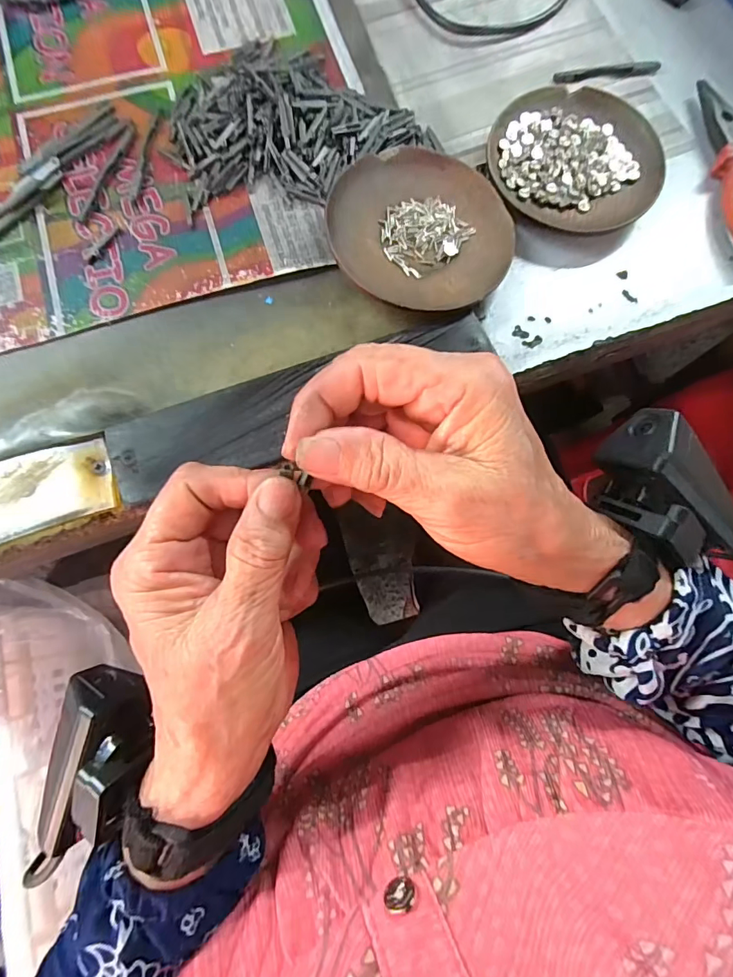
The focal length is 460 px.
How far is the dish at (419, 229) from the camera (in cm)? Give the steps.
Edge pixels: (327, 229), (514, 229)
Physical size ≈ 11.8 cm
Size in pixels = 514 - 327 = 187 px
Depth = focal length × physical size / size in pixels = 460 × 11.8 / 187 = 29.0 cm
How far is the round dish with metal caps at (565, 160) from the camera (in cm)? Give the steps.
Edge pixels: (486, 161), (665, 163)
Physical size ≈ 12.1 cm
Size in pixels = √((665 - 486)² + (163 - 161)²) = 179 px
Depth = focal length × physical size / size in pixels = 460 × 12.1 / 179 = 31.1 cm
